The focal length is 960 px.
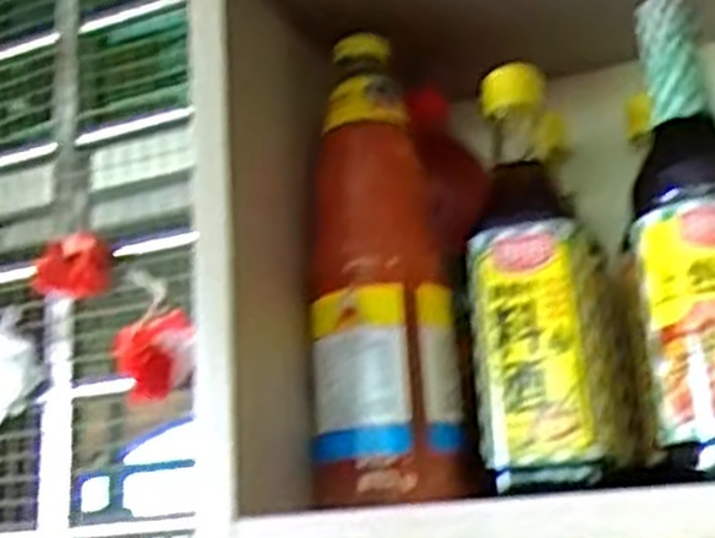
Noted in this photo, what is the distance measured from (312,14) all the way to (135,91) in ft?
1.79

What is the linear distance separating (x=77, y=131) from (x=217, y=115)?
1.893 ft

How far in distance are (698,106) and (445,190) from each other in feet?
0.57

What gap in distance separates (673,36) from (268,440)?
30.0cm

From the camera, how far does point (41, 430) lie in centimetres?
87.2

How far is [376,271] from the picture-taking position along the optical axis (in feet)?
1.71

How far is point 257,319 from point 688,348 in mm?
204

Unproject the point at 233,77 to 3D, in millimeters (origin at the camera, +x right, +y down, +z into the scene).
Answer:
(-66, -101, 510)

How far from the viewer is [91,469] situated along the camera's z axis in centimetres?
82.3

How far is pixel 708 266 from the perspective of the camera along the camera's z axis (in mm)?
444

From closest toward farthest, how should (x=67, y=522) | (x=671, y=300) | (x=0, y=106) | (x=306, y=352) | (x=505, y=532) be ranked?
1. (x=505, y=532)
2. (x=671, y=300)
3. (x=306, y=352)
4. (x=67, y=522)
5. (x=0, y=106)

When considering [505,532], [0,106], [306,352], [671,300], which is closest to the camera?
[505,532]

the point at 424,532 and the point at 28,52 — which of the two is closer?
the point at 424,532

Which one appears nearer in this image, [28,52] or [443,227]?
[443,227]

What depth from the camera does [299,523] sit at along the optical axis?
400mm

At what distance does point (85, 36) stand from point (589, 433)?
0.83 m

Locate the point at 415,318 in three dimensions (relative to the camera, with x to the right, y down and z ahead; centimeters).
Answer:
(3.0, 2.5, 49.5)

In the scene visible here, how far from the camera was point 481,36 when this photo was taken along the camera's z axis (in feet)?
2.15

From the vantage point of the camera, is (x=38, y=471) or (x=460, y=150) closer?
(x=460, y=150)

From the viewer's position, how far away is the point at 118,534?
0.81 m

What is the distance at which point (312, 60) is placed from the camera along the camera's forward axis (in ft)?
1.94

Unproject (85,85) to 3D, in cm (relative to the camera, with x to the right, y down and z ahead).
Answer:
(-29.8, -20.1, 105.4)

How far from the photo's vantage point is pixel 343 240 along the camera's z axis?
52.4cm
